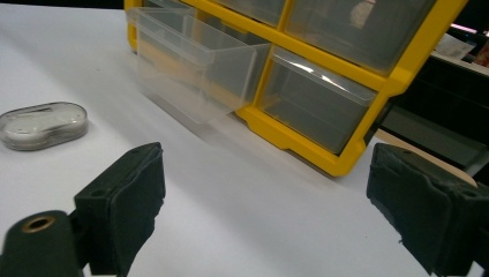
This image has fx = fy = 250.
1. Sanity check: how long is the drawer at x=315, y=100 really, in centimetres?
10.9 cm
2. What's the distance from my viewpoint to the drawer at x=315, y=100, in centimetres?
26.9 cm
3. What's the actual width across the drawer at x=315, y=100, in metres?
0.077 m
